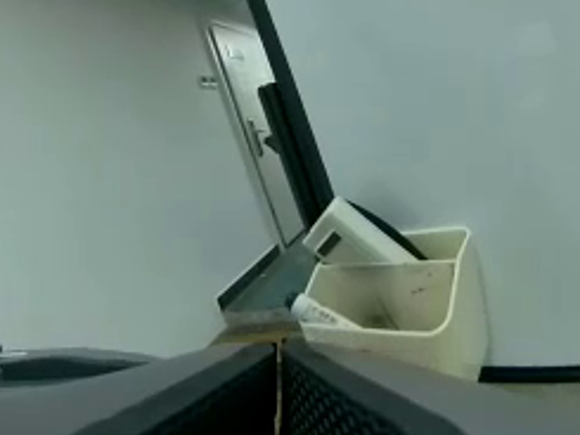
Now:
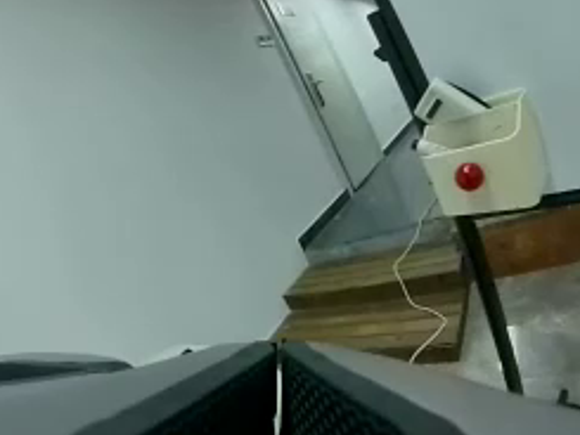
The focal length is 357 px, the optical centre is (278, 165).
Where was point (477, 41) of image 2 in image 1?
[421, 158]
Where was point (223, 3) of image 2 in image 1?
[168, 38]
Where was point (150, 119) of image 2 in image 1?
[65, 156]
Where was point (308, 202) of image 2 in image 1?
[235, 259]
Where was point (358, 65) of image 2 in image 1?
hidden
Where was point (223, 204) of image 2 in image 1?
[137, 258]
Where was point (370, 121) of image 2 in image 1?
hidden
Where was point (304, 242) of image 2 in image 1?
[223, 302]
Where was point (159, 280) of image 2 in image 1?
[53, 340]
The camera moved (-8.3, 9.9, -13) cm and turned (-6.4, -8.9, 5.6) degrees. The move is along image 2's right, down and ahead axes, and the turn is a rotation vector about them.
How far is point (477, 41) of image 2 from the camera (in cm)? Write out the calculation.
Same point in image 1: (421, 158)
Lens distortion: too large to triangulate
Estimated depth ≈ 37.6 cm
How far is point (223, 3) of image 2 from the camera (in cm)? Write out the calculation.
Same point in image 1: (168, 38)
Lens distortion: too large to triangulate
Estimated depth ≈ 244.3 cm
